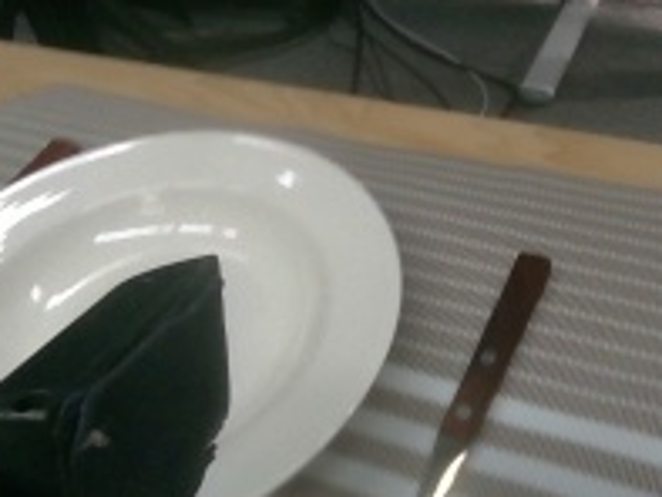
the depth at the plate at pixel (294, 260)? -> 32.8 centimetres
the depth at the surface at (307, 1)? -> 165.4 centimetres
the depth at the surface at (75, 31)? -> 158.6 centimetres
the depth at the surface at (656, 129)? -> 132.4 centimetres
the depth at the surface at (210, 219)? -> 35.6 centimetres
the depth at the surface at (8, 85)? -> 53.2 centimetres
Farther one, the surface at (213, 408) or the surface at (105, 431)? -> the surface at (213, 408)
